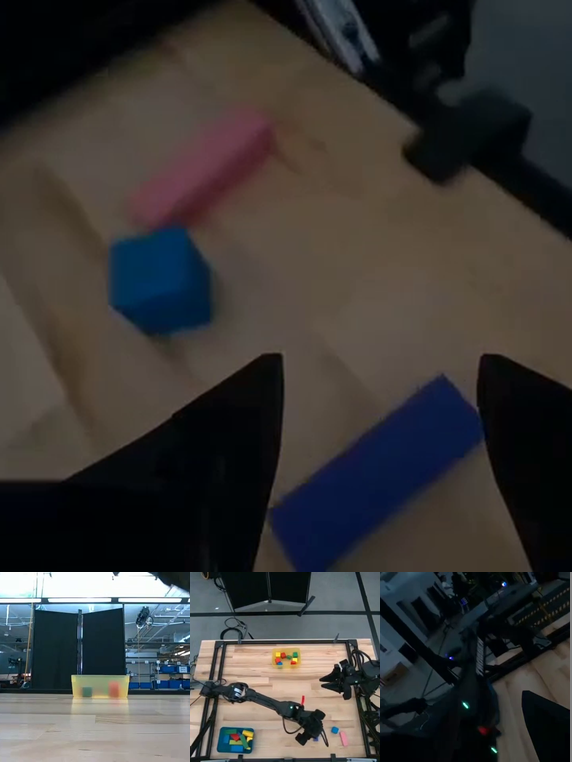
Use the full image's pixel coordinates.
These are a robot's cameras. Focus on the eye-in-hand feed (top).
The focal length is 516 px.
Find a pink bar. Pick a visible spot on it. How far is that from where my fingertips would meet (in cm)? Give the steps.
Where the fingertips would meet: at (388, 380), depth ≈ 11.0 cm
Pink bar: at (206, 167), depth ≈ 23.6 cm
Forward = object depth − fingertip depth = 23.6 − 11.0 = 12.6 cm
Right of the fingertips ≈ -7.2 cm
Down from the fingertips ≈ -7.6 cm
Straight-line distance = √(forward² + right² + down²) = √(12.6² + (-7.2)² + (-7.6)²) = 16.4 cm
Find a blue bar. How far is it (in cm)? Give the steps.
Location: (379, 474)
Opposite edges: (350, 446), (401, 509)
Apparent size = √((401 − 350)² + (509 − 446)²) = 81 px
True size ≈ 2.5 cm
Distance from the camera = focal length × true size / apparent size = 516 × 2.5 / 81 = 15.9 cm
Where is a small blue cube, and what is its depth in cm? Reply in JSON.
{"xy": [159, 278], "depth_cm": 19.3}
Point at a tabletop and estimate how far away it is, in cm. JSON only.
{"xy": [18, 332], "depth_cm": 22.5}
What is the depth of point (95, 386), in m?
0.208
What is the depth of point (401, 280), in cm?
21.3
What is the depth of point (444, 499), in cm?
17.4
